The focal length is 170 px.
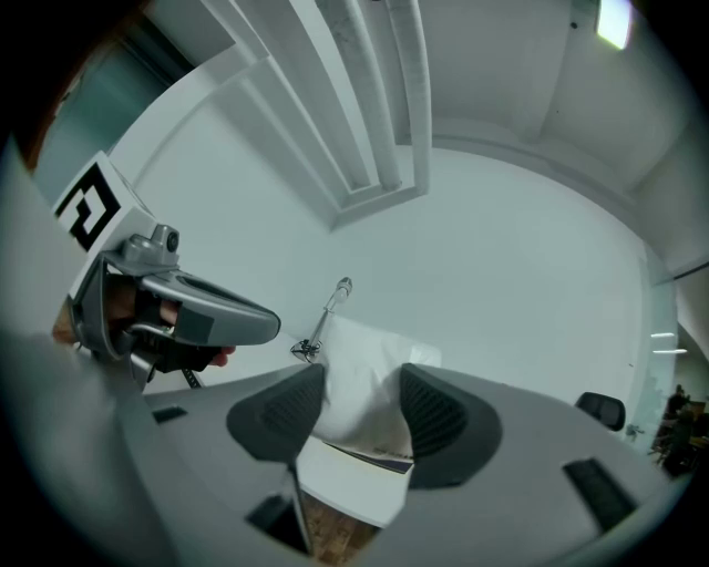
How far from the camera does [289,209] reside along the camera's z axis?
76.7cm

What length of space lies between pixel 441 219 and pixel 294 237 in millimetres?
814

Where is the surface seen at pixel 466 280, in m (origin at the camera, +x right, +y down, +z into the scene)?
(0.534, -0.004, 0.729)

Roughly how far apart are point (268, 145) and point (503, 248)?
1.222m

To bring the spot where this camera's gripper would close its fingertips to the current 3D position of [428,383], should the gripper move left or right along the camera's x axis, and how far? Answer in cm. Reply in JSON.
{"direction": "right", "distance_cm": 4.4}

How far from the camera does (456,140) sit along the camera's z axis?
110.5 cm

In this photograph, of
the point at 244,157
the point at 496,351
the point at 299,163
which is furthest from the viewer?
the point at 299,163

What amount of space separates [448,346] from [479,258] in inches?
18.12

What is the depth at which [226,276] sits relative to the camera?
587 millimetres

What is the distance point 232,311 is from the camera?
98 mm

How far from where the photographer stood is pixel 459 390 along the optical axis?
6.2 cm

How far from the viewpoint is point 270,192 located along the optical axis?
651 millimetres

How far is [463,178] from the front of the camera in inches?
34.22

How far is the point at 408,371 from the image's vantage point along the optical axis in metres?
0.099

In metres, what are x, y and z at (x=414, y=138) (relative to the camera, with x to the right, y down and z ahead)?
(0.273, -0.673, 0.626)

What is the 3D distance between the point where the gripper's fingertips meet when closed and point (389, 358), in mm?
31

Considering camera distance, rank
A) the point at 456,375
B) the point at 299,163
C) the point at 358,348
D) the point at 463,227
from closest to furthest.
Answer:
the point at 456,375, the point at 358,348, the point at 299,163, the point at 463,227

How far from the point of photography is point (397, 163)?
847 millimetres

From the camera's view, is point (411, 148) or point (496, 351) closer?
point (496, 351)

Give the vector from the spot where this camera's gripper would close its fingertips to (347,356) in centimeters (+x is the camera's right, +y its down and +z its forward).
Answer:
(0.0, 0.1, 0.8)

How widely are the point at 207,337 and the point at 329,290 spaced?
87.0 centimetres

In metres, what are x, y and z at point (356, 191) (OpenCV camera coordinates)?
(-0.005, -0.642, 1.103)

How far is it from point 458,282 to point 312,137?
1.063 meters

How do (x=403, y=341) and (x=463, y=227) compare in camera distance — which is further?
(x=463, y=227)

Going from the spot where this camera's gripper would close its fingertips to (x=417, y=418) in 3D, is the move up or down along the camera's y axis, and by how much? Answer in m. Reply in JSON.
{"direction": "down", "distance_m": 0.031}

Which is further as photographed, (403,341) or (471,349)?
(471,349)

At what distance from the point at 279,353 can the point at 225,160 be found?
796 mm
